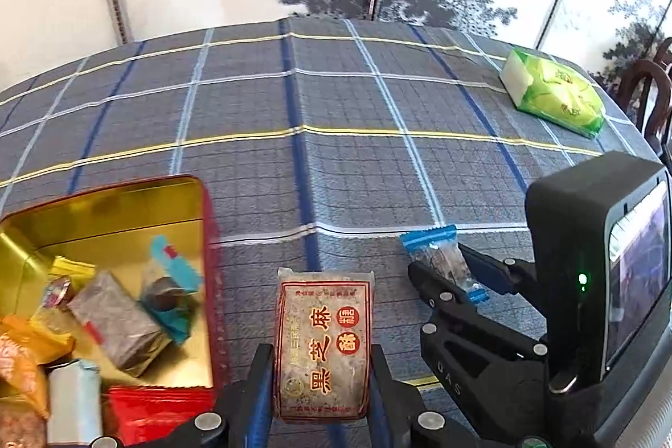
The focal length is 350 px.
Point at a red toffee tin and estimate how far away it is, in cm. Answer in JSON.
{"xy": [95, 209], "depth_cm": 20.3}
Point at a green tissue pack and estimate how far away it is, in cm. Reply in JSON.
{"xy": [554, 93], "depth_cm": 31.2}
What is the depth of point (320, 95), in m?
0.324
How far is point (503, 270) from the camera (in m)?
0.190
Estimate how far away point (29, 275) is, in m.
0.208
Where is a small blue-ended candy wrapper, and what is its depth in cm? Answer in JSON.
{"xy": [429, 243], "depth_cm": 22.5}
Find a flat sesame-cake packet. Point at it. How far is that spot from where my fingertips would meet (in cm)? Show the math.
Where the fingertips would meet: pixel (319, 356), depth ≈ 13.1 cm
Flat sesame-cake packet: pixel (323, 335), depth ≈ 10.8 cm
Ahead = object depth − fingertip depth = 10.8 − 13.1 = -2.3 cm
Right of the fingertips ≈ 0.1 cm
Down from the fingertips ≈ -1.3 cm
Total distance = √(ahead² + right² + down²) = √((-2.3)² + 0.1² + (-1.3)²) = 2.6 cm
